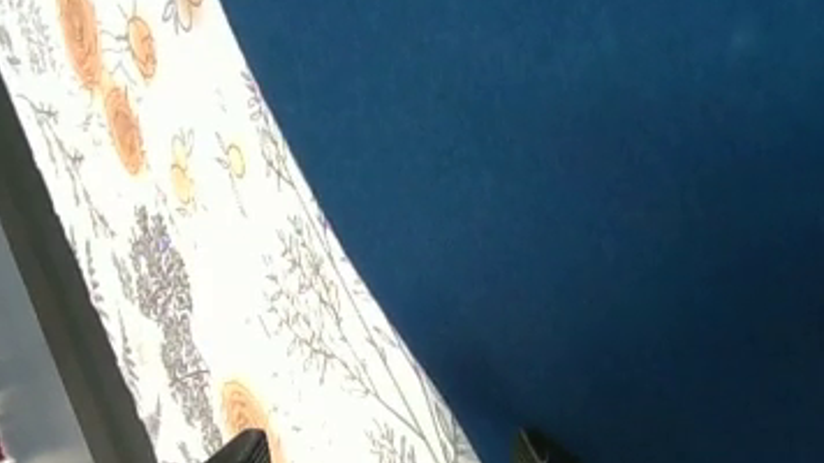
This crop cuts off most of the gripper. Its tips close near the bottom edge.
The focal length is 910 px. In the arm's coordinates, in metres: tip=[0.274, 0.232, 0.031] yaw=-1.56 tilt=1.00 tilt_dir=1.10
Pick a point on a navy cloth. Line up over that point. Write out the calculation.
Navy cloth: pixel (704, 91)
Where the gripper would land: (474, 414)
Offset right in the image ~ 0.039 m
Offset up in the image ~ 0.064 m
Image right, in the arm's axes = (cos(yaw), sin(yaw)) = (cos(-1.56), sin(-1.56)) = (0.011, -1.000)
Image up, in the arm's axes = (-sin(yaw), cos(yaw)) = (1.000, 0.011)
Move = offset right * image right + offset up * image up = 0.039 * (0.011, -1.000) + 0.064 * (1.000, 0.011) = (0.064, -0.038) m
Target = tip + move = (0.274, 0.232) + (0.064, -0.038) = (0.338, 0.194) m
Distance to move = sqrt(0.064**2 + (-0.038)**2) = 0.074 m
Lined up before moving (within 0.02 m)? 0.074 >= 0.02, so no
